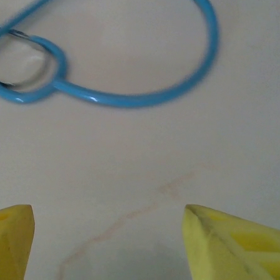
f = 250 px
1. Would you say the blue stethoscope at 124,99 is left or right of the gripper?
Right
2. How deep is the blue stethoscope at 124,99 relative to the fingertips, in the gripper's pointing direction?
About 10.5 centimetres
3. Tell me whether the hand should shift up or down, as the wrist camera sees it, to point at the blue stethoscope at 124,99.
Up
